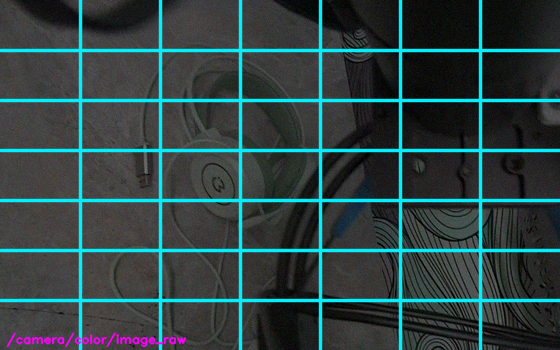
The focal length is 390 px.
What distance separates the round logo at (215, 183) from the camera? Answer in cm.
about 51.9 centimeters
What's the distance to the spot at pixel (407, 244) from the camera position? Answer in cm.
about 74.3 centimeters
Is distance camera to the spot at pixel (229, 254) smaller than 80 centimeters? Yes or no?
yes
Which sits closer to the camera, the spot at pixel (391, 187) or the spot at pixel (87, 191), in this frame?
the spot at pixel (391, 187)
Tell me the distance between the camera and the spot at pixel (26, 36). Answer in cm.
about 48.6 centimeters
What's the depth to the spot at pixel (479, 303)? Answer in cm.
about 63.2 centimeters
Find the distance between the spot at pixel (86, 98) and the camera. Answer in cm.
about 50.6 centimeters
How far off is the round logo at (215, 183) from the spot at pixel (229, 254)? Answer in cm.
about 10.1 centimeters
